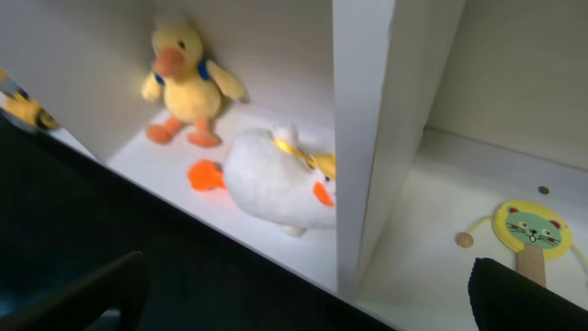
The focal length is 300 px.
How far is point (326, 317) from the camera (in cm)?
28.5
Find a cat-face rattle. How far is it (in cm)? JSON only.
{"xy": [526, 233], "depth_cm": 23.8}
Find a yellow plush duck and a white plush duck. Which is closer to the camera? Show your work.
Yellow plush duck: at (188, 78), depth ≈ 32.6 cm
White plush duck: at (275, 184), depth ≈ 23.0 cm
Compare the depths: 23.0 < 32.6
Closer to the camera: white plush duck
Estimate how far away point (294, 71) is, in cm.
31.2
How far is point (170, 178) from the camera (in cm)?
32.7
